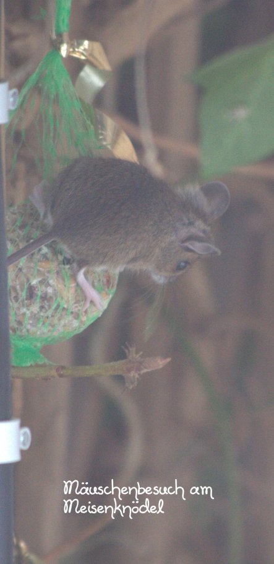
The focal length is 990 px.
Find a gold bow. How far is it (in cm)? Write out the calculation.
Pixel: (93, 87)
Opposite edges: (67, 33), (126, 159)
Size in pixels = √((126 − 67)² + (159 − 33)²) = 139 px
Actual size ≈ 6.8 cm
Depth = focal length × actual size / size in pixels = 990 × 6.8 / 139 = 48.4 cm
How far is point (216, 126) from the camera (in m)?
0.408
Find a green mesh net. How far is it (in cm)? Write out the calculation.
Pixel: (53, 117)
Opposite edges: (46, 55), (60, 168)
Size in pixels = √((60 − 46)² + (168 − 55)²) = 114 px
Actual size ≈ 5.6 cm
Depth = focal length × actual size / size in pixels = 990 × 5.6 / 114 = 48.6 cm
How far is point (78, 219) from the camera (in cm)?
45.5
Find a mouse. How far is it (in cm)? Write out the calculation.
Pixel: (126, 220)
Opposite edges: (41, 215), (209, 226)
Size in pixels = √((209 − 41)² + (226 − 215)²) = 168 px
Actual size ≈ 8.0 cm
Depth = focal length × actual size / size in pixels = 990 × 8.0 / 168 = 47.1 cm
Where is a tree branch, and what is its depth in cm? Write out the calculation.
Pixel: (96, 370)
Opposite edges: (11, 375), (169, 360)
Size in pixels = √((169 − 11)² + (375 − 360)²) = 159 px
Actual size ≈ 6.7 cm
Depth = focal length × actual size / size in pixels = 990 × 6.7 / 159 = 41.7 cm
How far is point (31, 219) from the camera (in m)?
0.479
